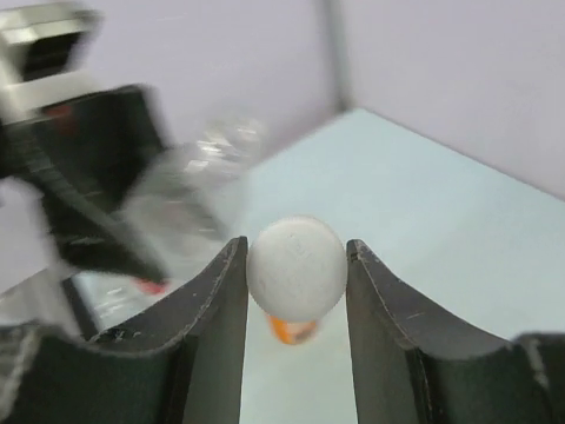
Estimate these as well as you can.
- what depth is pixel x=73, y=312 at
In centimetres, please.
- 76.4 cm.
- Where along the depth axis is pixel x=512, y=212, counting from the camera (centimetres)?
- 70.3 cm.
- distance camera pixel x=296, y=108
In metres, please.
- 1.065 m.
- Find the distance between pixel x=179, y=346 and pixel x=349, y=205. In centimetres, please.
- 74.4 cm.
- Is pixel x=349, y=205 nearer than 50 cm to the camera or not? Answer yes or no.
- No.
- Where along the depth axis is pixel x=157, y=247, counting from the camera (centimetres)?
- 26.6 cm.
